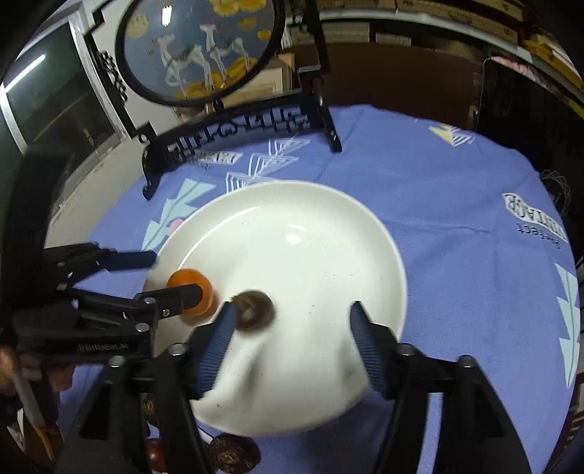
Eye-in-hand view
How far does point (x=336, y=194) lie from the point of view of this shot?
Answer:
0.227 m
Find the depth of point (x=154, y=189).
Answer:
0.389 m
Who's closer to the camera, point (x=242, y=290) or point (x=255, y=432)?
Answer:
point (x=255, y=432)
